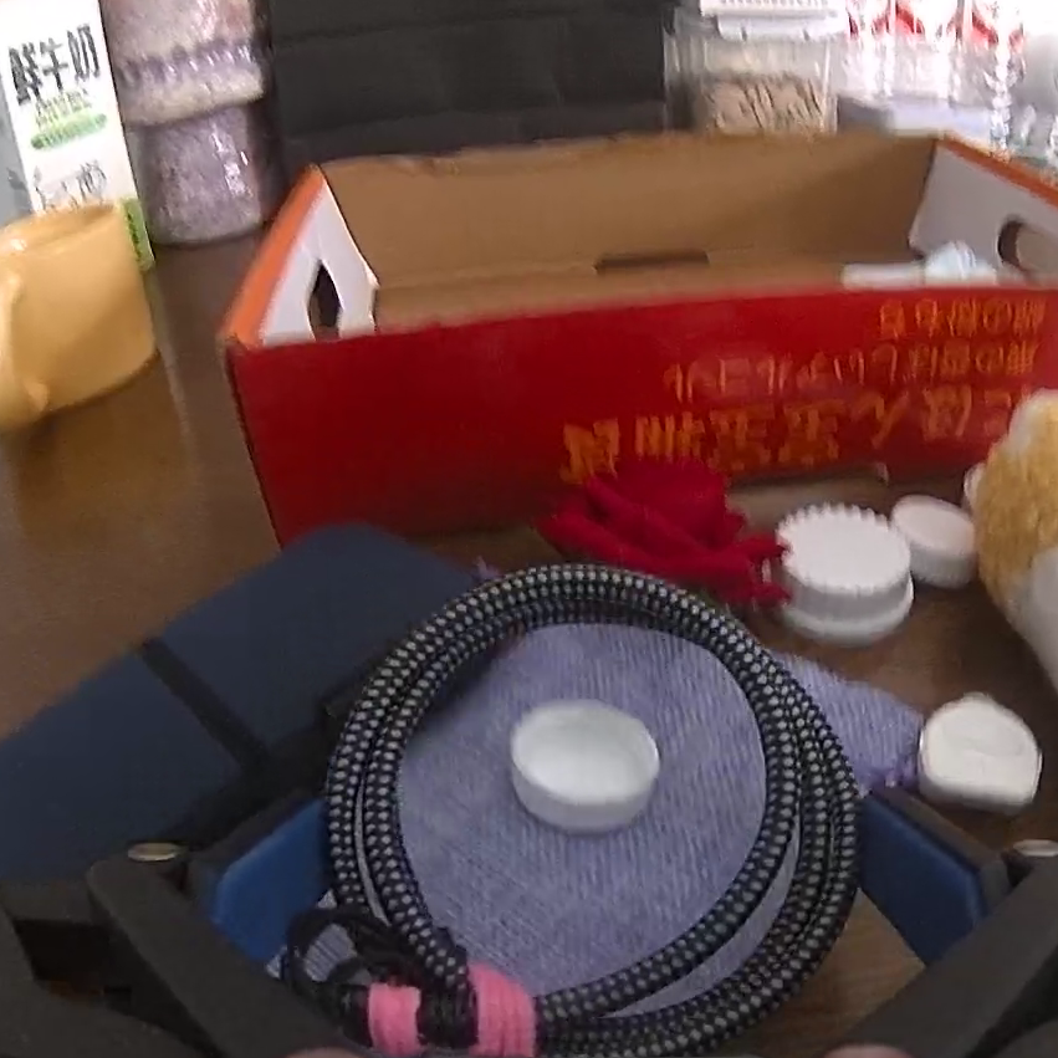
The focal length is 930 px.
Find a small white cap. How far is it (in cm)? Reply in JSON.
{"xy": [581, 762], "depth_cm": 18.4}
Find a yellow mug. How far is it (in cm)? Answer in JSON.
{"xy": [49, 296], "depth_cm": 33.9}
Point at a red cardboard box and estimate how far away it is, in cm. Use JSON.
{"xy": [464, 336], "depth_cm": 23.1}
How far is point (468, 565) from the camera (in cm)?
26.3
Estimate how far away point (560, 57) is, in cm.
53.2
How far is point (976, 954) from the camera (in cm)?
7.6
